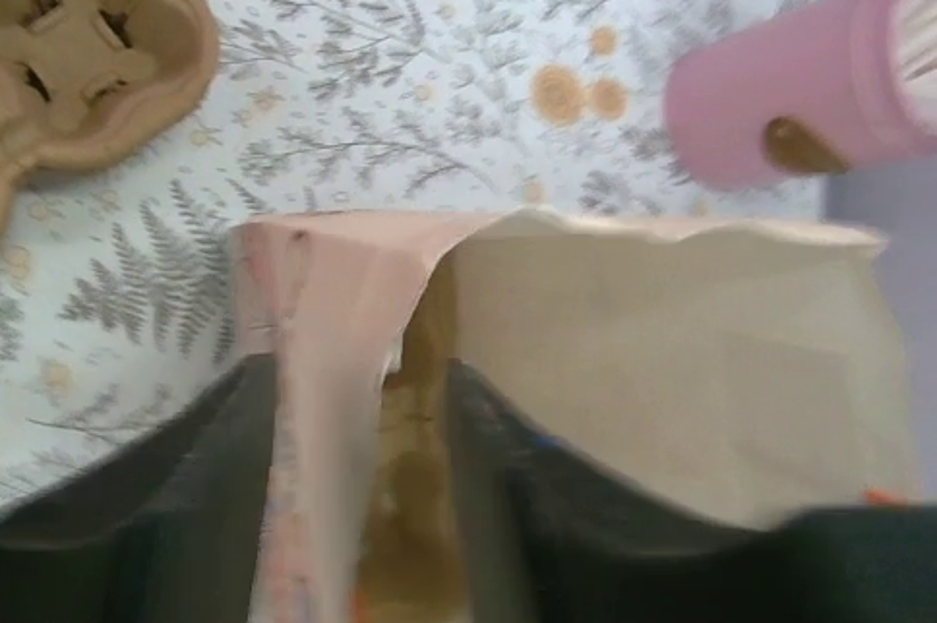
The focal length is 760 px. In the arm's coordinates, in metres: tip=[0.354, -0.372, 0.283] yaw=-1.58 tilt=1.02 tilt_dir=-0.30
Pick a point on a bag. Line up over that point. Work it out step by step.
Bag: pixel (711, 358)
Spot straight below the gripper: (152, 358)
Offset right in the picture ~ 0.108 m
Offset up in the picture ~ 0.004 m
Picture right, in the arm's axes = (cos(yaw), sin(yaw)) = (cos(-1.58), sin(-1.58)) = (-0.009, -1.000)
Picture up, in the arm's axes = (-sin(yaw), cos(yaw)) = (1.000, -0.009)
Move = offset right * picture right + offset up * picture up = 0.108 * (-0.009, -1.000) + 0.004 * (1.000, -0.009) = (0.003, -0.108) m
New position = tip + move = (0.354, -0.372) + (0.003, -0.108) = (0.357, -0.480) m
Distance to move = sqrt(0.003**2 + (-0.108)**2) = 0.108 m
Lined up to begin with (within 0.02 m)? 0.108 >= 0.02, so no
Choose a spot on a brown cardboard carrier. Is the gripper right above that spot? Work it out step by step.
Brown cardboard carrier: pixel (60, 39)
Spot straight below the gripper: (152, 358)
Offset right in the picture ~ -0.049 m
Offset up in the picture ~ 0.148 m
Picture right, in the arm's axes = (cos(yaw), sin(yaw)) = (cos(-1.58), sin(-1.58)) = (-0.009, -1.000)
Picture up, in the arm's axes = (-sin(yaw), cos(yaw)) = (1.000, -0.009)
Move = offset right * picture right + offset up * picture up = -0.049 * (-0.009, -1.000) + 0.148 * (1.000, -0.009) = (0.148, 0.048) m
New position = tip + move = (0.354, -0.372) + (0.148, 0.048) = (0.502, -0.324) m
Distance to move = sqrt(0.148**2 + 0.048**2) = 0.156 m
Lined up (within 0.02 m)? 0.156 >= 0.02, so no
